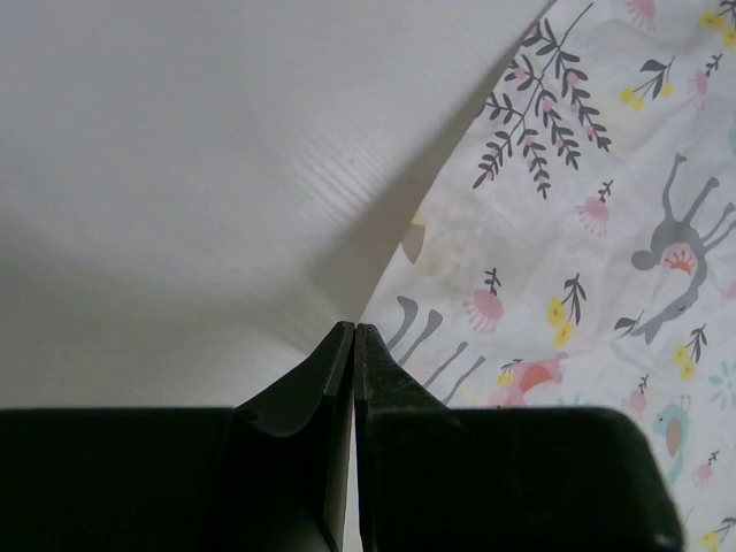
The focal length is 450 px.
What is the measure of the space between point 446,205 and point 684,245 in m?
0.167

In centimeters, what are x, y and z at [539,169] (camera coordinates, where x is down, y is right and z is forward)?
(-5.4, 8.0, 21.4)

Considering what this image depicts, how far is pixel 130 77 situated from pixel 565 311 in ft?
0.702

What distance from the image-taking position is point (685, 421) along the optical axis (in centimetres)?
28.5

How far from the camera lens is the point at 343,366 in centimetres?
11.1

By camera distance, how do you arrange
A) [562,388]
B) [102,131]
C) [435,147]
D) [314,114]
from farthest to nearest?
[562,388] > [435,147] > [314,114] > [102,131]

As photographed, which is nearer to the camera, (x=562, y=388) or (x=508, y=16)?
(x=508, y=16)

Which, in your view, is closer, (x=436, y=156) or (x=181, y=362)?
(x=181, y=362)

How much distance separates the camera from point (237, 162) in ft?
0.552

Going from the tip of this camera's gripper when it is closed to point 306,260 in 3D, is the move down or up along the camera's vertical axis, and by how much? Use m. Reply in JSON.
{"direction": "up", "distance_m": 0.025}

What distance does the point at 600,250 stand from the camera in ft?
0.772

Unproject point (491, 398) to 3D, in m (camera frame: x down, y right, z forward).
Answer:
(0.057, 0.059, 0.219)

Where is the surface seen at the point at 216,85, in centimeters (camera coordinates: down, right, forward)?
(-7.1, -5.6, 16.2)

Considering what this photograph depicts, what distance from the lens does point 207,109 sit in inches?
6.38

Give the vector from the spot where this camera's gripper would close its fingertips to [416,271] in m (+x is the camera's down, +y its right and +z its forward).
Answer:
(-0.021, 0.025, 0.041)

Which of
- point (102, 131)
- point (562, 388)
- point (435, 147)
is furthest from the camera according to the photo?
point (562, 388)

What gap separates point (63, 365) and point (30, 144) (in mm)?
74

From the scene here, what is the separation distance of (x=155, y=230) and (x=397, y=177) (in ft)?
0.323

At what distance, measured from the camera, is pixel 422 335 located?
195 millimetres

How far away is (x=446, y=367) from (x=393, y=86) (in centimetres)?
12.4

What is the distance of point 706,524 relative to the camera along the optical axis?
11.89 inches

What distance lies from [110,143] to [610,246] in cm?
23.4

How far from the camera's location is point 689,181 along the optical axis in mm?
258

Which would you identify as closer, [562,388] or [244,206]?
[244,206]

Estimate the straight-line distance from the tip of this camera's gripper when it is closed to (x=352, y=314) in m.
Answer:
0.045

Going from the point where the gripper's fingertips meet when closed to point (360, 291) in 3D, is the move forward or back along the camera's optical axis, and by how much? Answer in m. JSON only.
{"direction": "forward", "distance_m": 0.045}

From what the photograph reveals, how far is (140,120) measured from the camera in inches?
6.08
